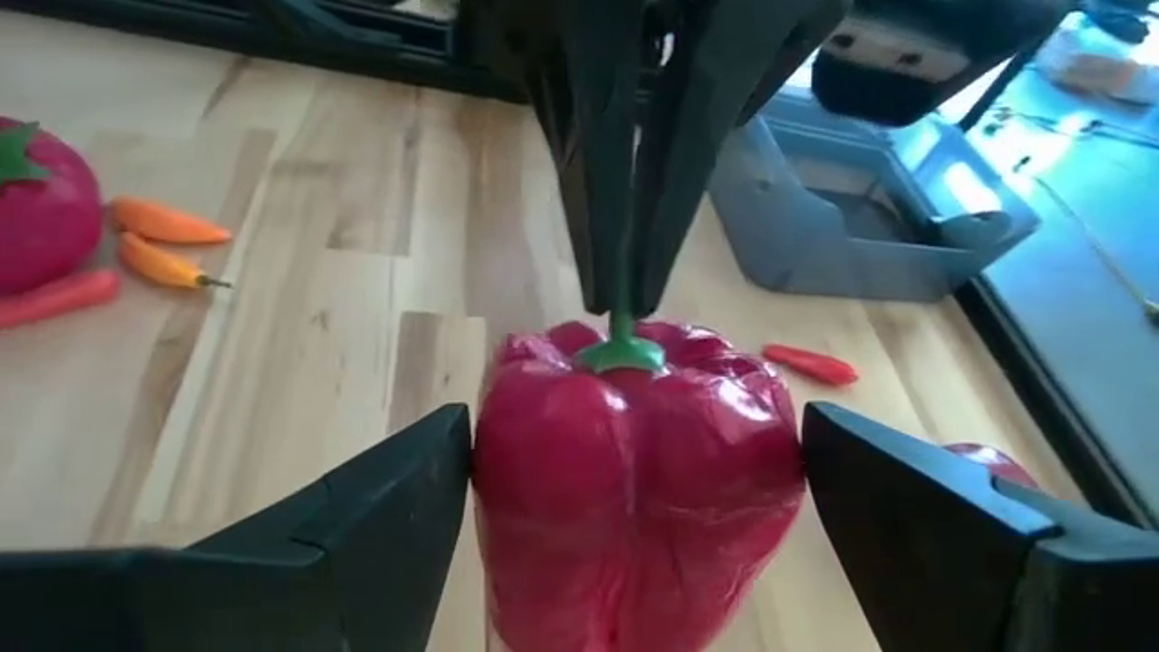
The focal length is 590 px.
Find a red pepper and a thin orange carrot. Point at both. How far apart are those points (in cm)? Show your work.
Red pepper: pixel (641, 471), depth ≈ 9.9 cm
Thin orange carrot: pixel (171, 270), depth ≈ 27.5 cm
Difference across the image ≈ 21.3 cm
Depth difference = 27.5 - 9.9 = 17.6 cm
Straight-line distance = √(difference across the image² + depth difference²) = √(21.3² + 17.6²) = 27.6 cm
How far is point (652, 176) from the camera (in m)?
0.122
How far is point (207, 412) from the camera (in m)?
0.248
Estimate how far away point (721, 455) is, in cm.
9.7
